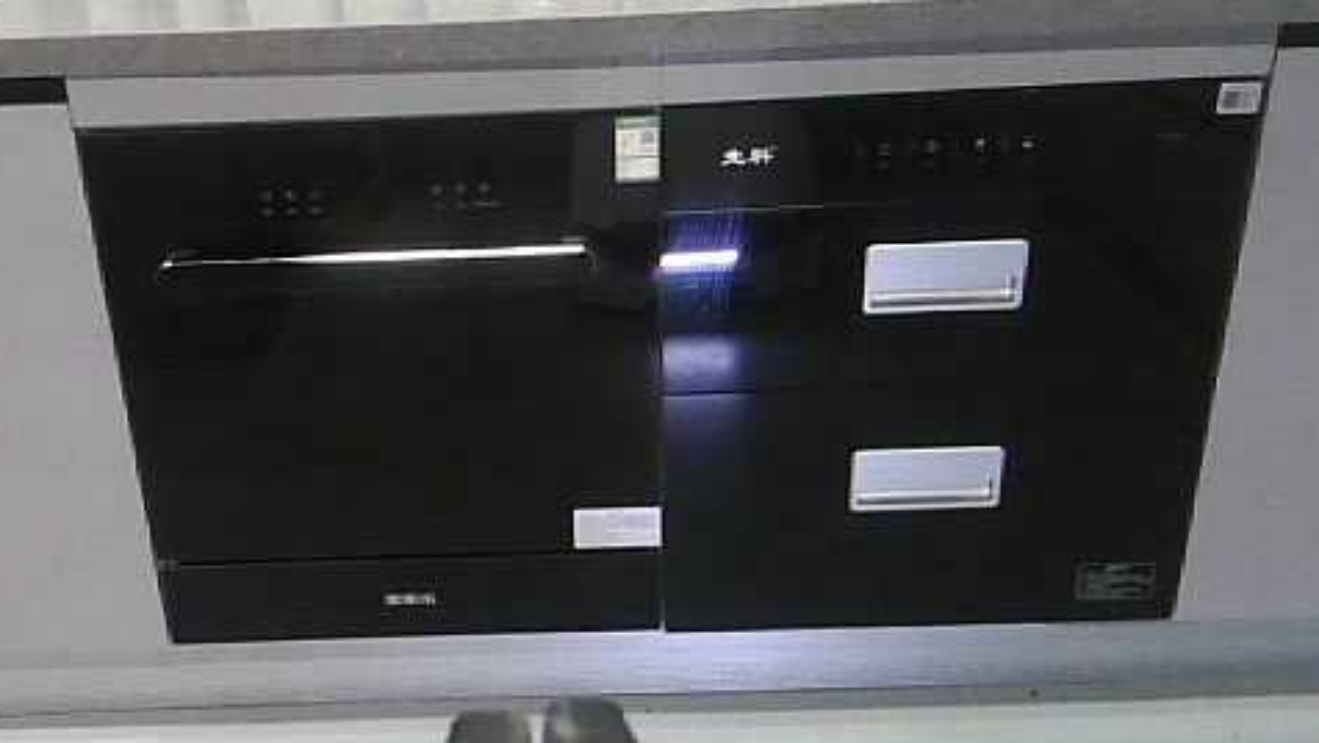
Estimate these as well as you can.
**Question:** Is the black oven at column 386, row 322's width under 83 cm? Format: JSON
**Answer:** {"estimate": true}

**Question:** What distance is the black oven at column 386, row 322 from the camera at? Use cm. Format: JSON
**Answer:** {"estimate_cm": 144.1}

